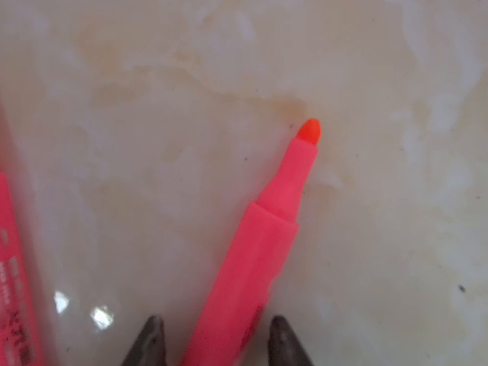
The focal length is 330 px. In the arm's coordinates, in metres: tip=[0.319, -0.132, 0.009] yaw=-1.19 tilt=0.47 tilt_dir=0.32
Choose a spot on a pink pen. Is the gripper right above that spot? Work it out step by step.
Pink pen: at (251, 266)
Spot straight below the gripper: (211, 338)
Gap right in the image ≈ 0.010 m
Gap up in the image ≈ 0.022 m
Image right, in the arm's axes = (cos(yaw), sin(yaw)) = (cos(-1.19), sin(-1.19)) = (0.372, -0.928)
Image up, in the arm's axes = (-sin(yaw), cos(yaw)) = (0.928, 0.372)
Move = gap right * image right + gap up * image up = 0.010 * (0.372, -0.928) + 0.022 * (0.928, 0.372) = (0.024, -0.001) m
Goal = tip + move = (0.319, -0.132) + (0.024, -0.001) = (0.343, -0.133) m
Length of the move = sqrt(0.024^2 + (-0.001)^2) = 0.024 m
Lined up (within 0.02 m)? 0.024 >= 0.02, so no
